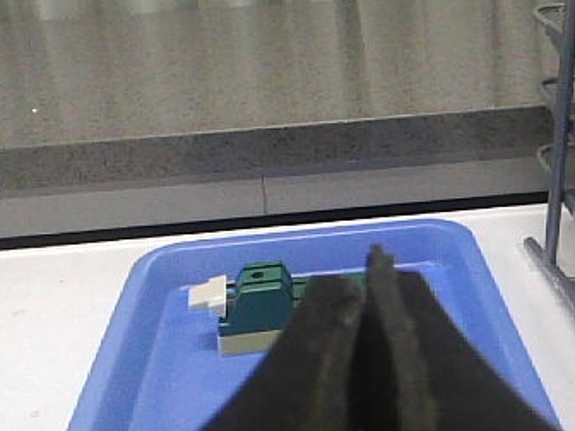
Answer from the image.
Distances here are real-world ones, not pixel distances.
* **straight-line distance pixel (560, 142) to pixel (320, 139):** 23.1 cm
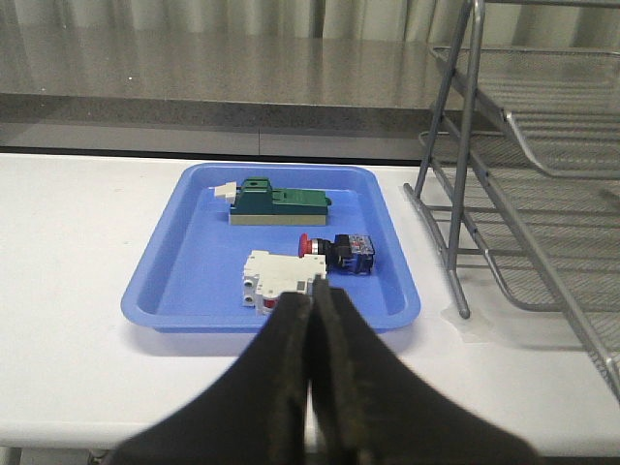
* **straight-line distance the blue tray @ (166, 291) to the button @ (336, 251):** 17.4 cm
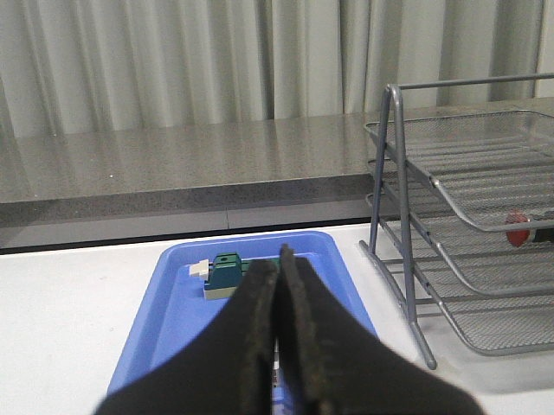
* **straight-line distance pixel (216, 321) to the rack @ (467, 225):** 33.6 cm
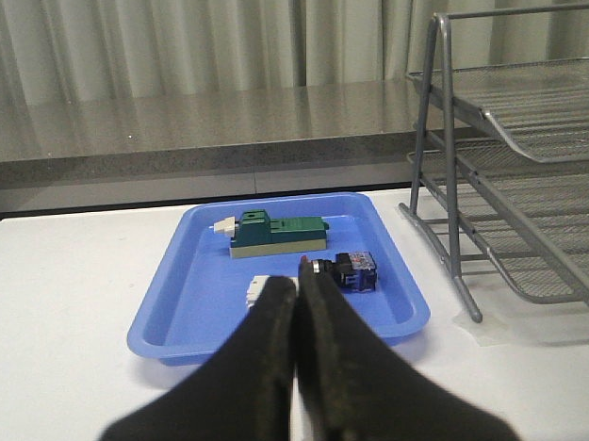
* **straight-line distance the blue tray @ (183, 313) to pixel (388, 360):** 42.7 cm
